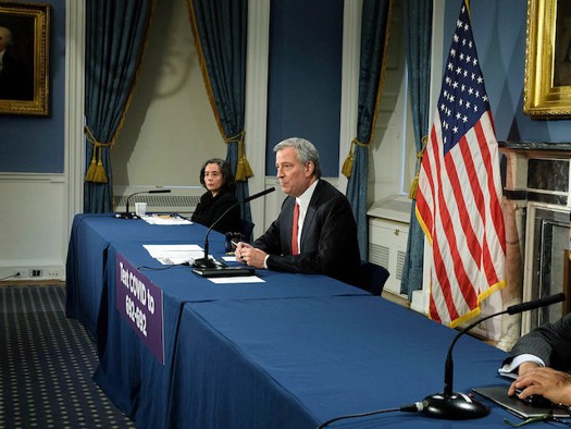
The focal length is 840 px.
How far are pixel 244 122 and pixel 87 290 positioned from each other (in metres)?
2.94

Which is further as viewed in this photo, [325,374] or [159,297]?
[159,297]

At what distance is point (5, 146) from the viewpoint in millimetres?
7057

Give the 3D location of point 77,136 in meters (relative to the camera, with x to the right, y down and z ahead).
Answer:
(-1.74, -0.65, 7.18)

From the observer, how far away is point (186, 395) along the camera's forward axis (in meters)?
2.64

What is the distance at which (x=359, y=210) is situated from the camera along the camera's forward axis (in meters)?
7.38

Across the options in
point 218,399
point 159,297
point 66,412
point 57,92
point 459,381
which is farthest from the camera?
point 57,92

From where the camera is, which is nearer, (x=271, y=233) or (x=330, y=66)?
(x=271, y=233)

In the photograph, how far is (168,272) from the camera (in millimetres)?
3422

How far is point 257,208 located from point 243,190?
244 mm

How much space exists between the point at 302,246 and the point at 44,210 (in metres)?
3.88

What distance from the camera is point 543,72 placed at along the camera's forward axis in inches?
188

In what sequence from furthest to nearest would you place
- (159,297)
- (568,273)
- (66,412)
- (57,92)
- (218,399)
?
(57,92) → (568,273) → (66,412) → (159,297) → (218,399)

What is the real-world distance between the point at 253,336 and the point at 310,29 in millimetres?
5702

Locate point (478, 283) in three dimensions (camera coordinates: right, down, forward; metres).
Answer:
(1.11, 0.40, 4.82)

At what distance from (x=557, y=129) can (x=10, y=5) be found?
4.50 meters

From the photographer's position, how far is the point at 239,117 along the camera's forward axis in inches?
296

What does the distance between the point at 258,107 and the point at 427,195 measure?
274 centimetres

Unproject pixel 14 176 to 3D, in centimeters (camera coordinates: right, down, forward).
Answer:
(-223, -31, 708)

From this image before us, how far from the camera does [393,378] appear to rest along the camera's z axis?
194 cm

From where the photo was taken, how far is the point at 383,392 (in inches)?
71.9

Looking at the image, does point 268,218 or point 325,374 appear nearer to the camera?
point 325,374

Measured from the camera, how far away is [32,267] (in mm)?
7212
